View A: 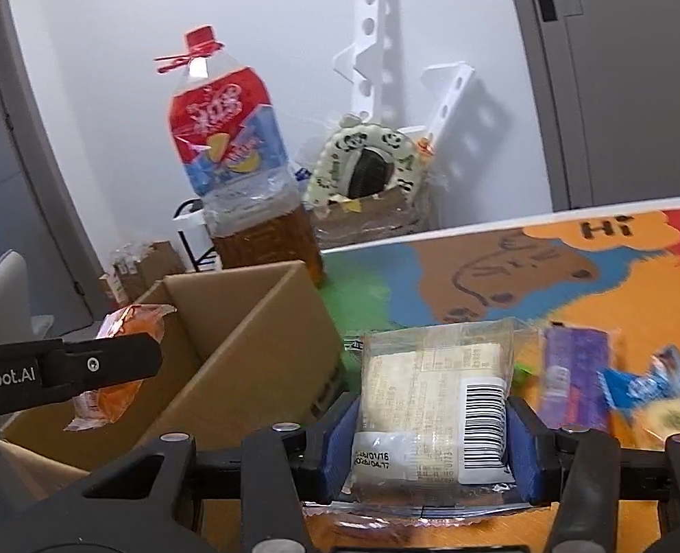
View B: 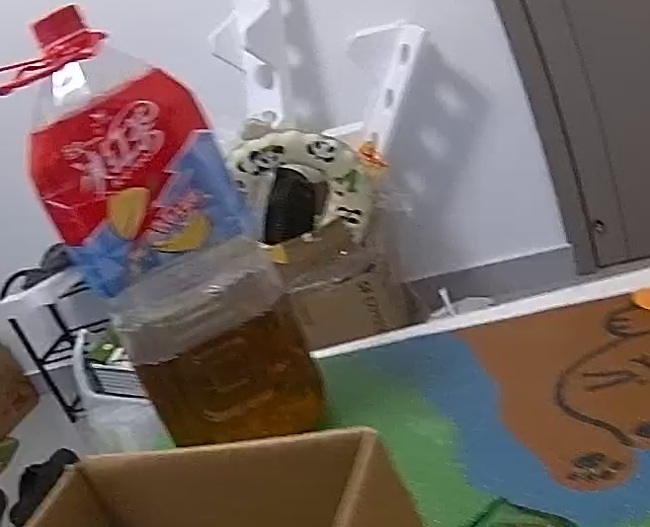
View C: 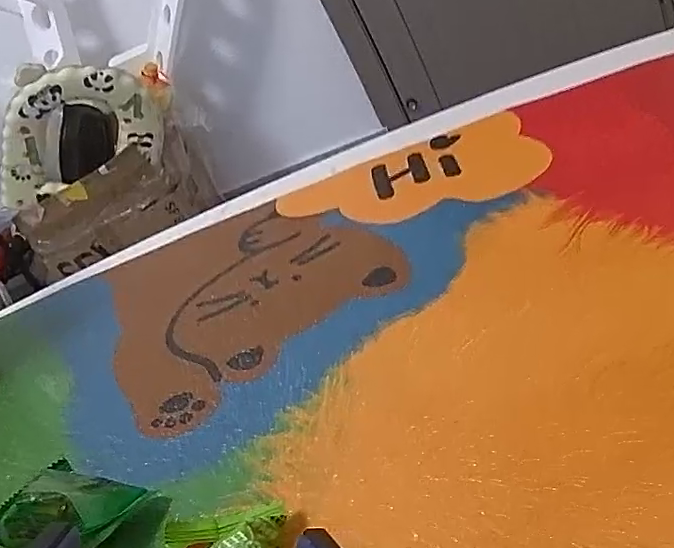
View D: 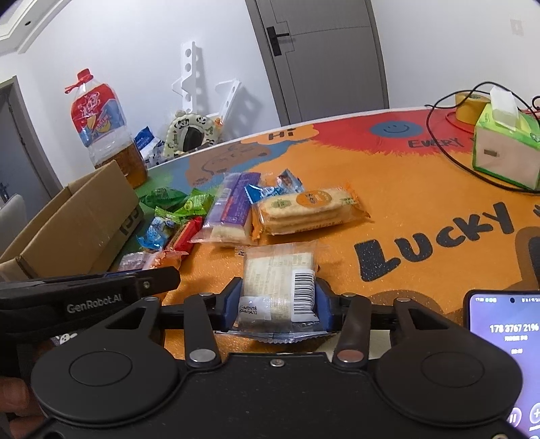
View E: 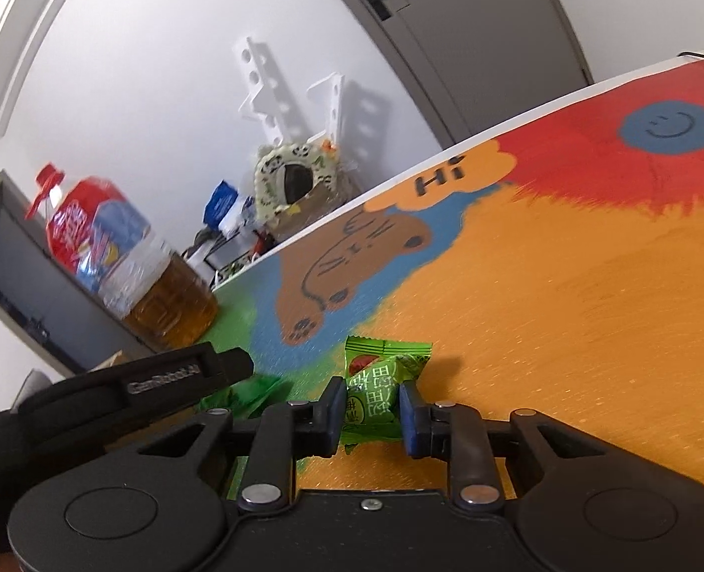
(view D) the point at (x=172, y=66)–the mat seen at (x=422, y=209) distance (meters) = 1.959
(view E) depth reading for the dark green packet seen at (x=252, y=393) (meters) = 0.239
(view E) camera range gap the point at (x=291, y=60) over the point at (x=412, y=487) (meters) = 1.312
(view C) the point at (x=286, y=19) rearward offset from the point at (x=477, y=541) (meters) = 1.519
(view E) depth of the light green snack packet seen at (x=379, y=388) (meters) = 0.131
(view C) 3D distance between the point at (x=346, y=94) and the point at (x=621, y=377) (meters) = 1.690
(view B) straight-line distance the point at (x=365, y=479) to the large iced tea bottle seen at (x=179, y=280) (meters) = 0.202
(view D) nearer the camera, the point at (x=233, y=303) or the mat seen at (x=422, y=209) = point at (x=233, y=303)
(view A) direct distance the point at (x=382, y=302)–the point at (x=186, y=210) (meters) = 1.962
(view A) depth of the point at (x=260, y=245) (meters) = 0.512
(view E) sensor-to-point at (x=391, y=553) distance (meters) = 0.043
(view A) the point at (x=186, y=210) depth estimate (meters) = 2.252
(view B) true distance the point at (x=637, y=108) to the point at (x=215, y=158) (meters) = 1.592
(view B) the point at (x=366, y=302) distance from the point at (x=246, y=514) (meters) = 1.432
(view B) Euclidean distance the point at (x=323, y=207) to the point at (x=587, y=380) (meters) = 1.293
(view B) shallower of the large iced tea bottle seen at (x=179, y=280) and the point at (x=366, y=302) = large iced tea bottle seen at (x=179, y=280)
